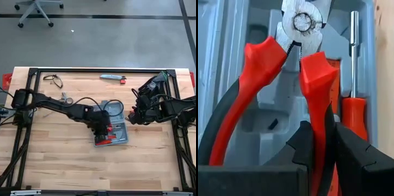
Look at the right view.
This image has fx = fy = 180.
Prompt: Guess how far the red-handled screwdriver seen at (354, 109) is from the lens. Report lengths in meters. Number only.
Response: 0.149

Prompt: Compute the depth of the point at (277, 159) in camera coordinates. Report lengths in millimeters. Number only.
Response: 63

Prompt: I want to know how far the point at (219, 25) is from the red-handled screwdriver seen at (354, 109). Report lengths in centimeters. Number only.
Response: 12.3

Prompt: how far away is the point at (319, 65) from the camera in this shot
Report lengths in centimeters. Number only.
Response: 8.6

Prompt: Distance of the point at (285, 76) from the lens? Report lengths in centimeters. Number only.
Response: 14.9

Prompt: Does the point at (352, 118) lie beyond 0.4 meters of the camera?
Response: No.

